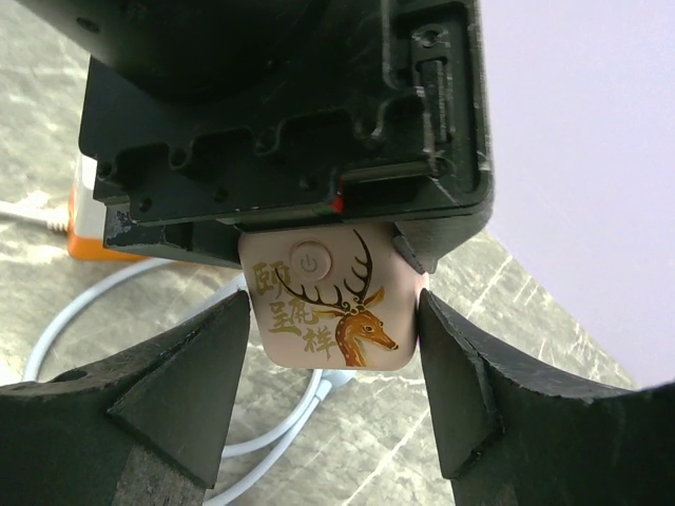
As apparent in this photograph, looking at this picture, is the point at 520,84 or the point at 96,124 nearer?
the point at 96,124

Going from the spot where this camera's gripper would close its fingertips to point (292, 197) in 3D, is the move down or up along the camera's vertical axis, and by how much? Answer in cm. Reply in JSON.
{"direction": "up", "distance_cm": 2.9}

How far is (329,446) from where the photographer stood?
321 mm

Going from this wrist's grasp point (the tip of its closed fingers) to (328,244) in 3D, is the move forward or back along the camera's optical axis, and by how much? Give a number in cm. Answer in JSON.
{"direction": "back", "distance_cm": 2.0}

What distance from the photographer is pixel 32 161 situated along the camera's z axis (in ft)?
0.97

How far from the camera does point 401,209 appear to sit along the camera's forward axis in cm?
8.6

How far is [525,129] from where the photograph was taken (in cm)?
53.4

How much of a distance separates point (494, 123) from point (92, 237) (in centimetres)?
48.3

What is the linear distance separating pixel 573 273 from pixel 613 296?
68 millimetres

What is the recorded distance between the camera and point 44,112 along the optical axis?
1.043ft

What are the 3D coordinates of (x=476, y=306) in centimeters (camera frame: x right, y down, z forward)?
(16.5, 7.0, 52.2)

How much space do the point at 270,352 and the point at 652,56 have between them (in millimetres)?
523

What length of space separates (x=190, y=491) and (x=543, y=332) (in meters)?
0.59

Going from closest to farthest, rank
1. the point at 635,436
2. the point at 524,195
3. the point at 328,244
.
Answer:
1. the point at 635,436
2. the point at 328,244
3. the point at 524,195

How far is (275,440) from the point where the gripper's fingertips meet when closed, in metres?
0.20

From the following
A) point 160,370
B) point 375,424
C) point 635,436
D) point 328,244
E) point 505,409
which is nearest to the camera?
point 635,436

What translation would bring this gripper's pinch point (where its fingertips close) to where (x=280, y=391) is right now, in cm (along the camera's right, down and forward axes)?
(-4.5, 9.0, 16.9)

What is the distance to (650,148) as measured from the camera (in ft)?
1.61

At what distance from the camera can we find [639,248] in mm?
563

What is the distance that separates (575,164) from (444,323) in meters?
0.52

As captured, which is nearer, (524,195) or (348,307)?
(348,307)

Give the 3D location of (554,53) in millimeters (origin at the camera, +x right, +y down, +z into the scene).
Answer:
(242, -228, 475)

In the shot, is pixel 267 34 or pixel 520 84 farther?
pixel 520 84

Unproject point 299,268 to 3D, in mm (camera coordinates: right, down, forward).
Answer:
(-15, 6, 133)

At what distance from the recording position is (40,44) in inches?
13.54

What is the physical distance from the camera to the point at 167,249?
0.12 metres

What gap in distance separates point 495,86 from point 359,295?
1.584 feet
